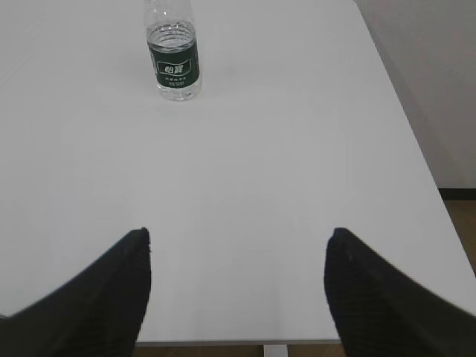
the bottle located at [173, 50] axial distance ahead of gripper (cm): 34.3
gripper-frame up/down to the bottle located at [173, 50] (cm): up 1.9
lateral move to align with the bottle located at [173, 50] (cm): left 6.6
